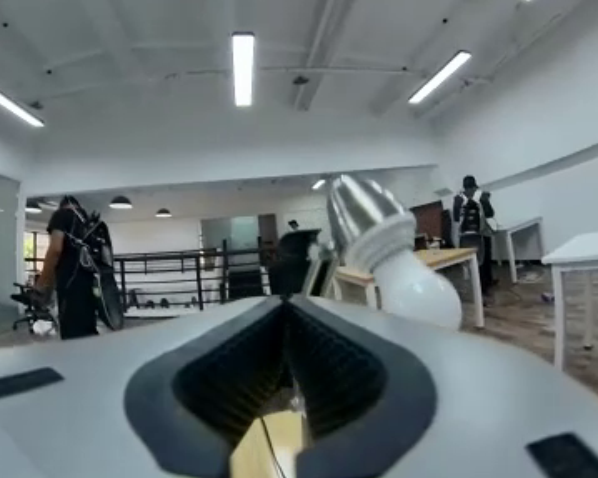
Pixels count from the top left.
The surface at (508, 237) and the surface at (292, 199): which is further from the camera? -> surface at (292, 199)
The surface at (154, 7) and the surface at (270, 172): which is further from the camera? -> surface at (270, 172)
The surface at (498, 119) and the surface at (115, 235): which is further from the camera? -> surface at (115, 235)
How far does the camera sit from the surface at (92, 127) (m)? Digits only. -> 3.35
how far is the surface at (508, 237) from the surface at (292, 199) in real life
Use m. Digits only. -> 4.66
